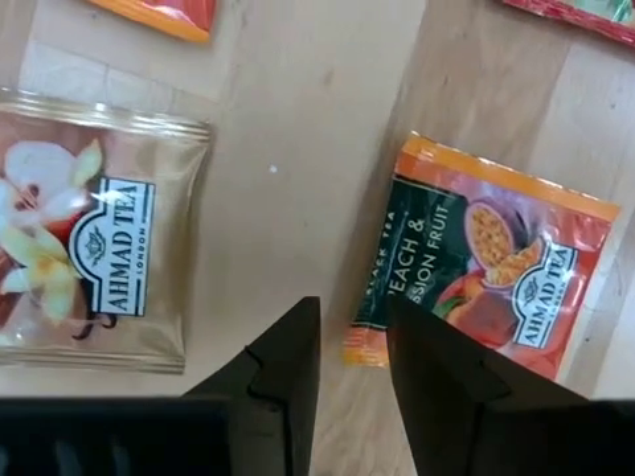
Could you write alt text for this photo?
Tea sachets lie on a wooden surface beneath a dark gripper.
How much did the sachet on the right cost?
Can't tell from the photo.
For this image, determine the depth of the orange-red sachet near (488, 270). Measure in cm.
approx. 12.8 cm
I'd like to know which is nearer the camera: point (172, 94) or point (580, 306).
point (172, 94)
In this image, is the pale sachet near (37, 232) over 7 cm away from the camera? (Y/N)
Y
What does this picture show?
It shows a wooden surface with several colourful packets on it, two of them clearly labelled Ahmad Tea, and the black fingers of a gripper at the bottom.
